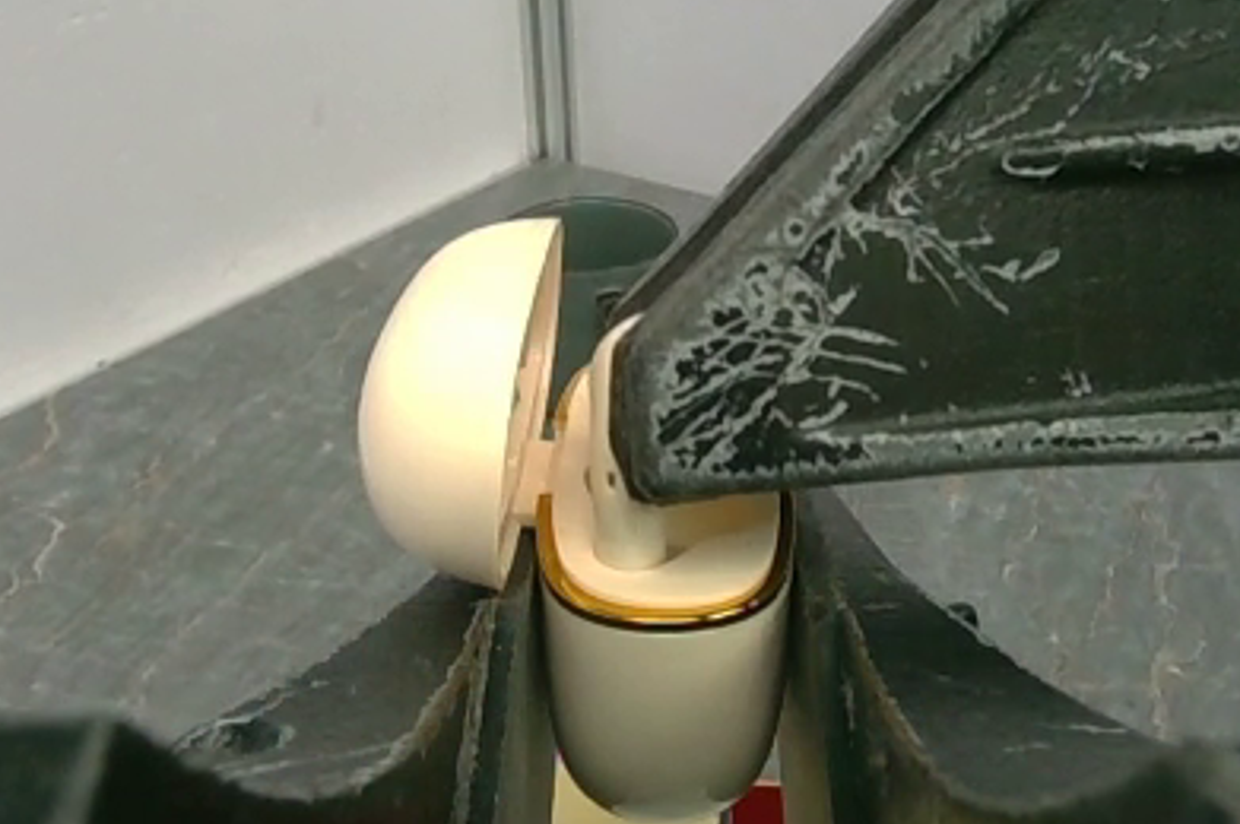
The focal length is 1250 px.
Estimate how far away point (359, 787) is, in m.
0.059
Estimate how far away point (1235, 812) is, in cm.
3.3
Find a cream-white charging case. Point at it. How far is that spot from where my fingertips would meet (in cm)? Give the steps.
Where the fingertips would meet: pixel (676, 502), depth: about 14.9 cm
Cream-white charging case: pixel (661, 597), depth: about 9.9 cm
Ahead = object depth - fingertip depth = 9.9 - 14.9 = -5.0 cm
Right of the fingertips: about -0.1 cm
Down from the fingertips: about 0.1 cm
Total distance = sqrt(ahead^2 + right^2 + down^2) = sqrt((-5.0)^2 + (-0.1)^2 + 0.1^2) = 5.0 cm
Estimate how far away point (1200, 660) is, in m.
0.476
